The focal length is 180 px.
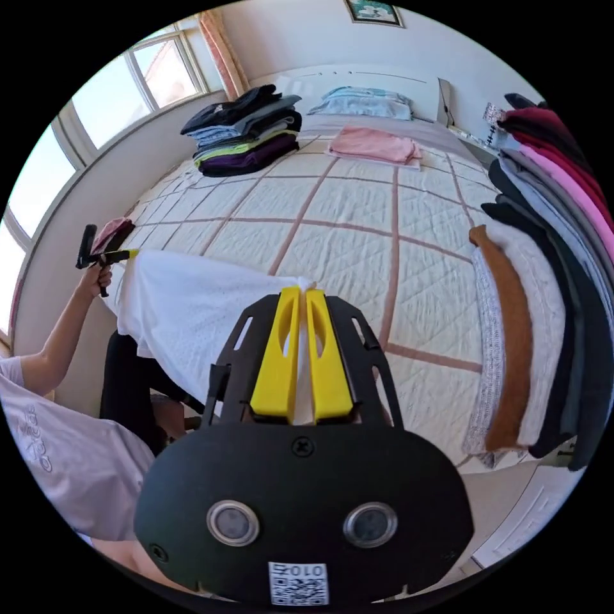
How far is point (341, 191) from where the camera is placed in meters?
0.307

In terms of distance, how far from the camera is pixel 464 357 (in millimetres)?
159

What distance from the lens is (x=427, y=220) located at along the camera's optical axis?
0.820 feet

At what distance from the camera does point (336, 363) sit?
2.93 inches

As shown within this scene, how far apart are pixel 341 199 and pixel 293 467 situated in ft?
1.215

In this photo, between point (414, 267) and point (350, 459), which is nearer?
point (350, 459)

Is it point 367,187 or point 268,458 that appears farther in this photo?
point 367,187

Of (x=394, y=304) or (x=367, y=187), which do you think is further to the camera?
(x=367, y=187)

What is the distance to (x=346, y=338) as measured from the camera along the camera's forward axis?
0.085 meters

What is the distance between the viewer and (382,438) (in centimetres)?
4.5

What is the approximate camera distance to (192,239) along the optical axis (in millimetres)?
323

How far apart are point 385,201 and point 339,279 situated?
205 mm

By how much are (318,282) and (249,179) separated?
406 millimetres

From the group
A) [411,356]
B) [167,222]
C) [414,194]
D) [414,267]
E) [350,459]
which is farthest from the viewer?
[167,222]

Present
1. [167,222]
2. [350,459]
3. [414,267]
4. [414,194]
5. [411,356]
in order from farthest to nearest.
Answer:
[167,222] → [414,194] → [414,267] → [411,356] → [350,459]

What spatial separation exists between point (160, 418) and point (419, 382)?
27.21 inches

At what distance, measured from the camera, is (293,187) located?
339 millimetres

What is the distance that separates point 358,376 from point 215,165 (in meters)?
0.734

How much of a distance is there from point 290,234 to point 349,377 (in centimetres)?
26.2

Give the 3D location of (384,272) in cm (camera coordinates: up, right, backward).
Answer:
(5.4, 10.3, -22.1)

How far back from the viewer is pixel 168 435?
1.225 feet

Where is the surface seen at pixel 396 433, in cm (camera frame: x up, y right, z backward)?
(-3.9, 2.9, -4.6)

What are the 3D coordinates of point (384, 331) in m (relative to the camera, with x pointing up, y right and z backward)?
(-0.020, 0.089, -0.192)
